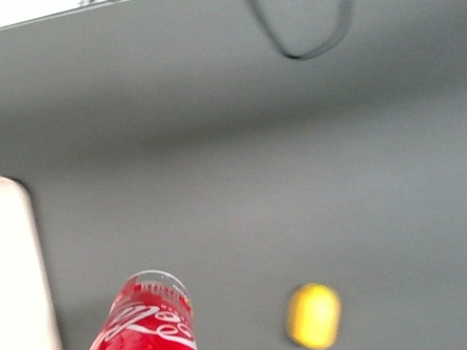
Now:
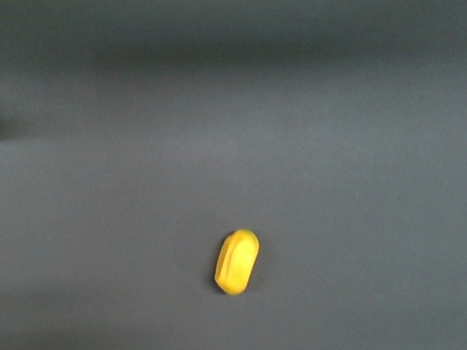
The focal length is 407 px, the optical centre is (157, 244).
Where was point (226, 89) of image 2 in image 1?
[274, 153]
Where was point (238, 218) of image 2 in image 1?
[304, 271]
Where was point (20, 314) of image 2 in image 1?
out of view
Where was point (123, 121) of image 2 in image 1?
[180, 200]
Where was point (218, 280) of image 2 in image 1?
[299, 338]
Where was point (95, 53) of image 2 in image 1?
[143, 141]
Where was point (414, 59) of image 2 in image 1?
[452, 91]
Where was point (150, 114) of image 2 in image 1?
[205, 188]
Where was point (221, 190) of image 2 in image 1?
[285, 249]
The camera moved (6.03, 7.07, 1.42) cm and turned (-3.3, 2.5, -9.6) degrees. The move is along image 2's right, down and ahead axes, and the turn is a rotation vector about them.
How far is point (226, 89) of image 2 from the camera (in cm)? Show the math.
Match in image 1: (274, 153)
Lens distortion: small
With the camera's turn undone = (274, 153) rotated by (3.3, -2.5, 9.6) degrees = (272, 149)
Disparity in y = 149 − 89 = 60 px
Pixels from centre = 149 − 244 = -95 px
Depth = (focal length × move down − pixels from centre × move ahead) ÷ disparity = (407 × 7.07 − (-95) × 1.42) ÷ 60 = (2877.49 − (-134.9)) ÷ 60 = 3012.39 ÷ 60 = 50.2 cm
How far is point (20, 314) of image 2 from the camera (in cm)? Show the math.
Match in image 1: out of view, so can't triangulate
Depth by eye ≈ 54.2 cm
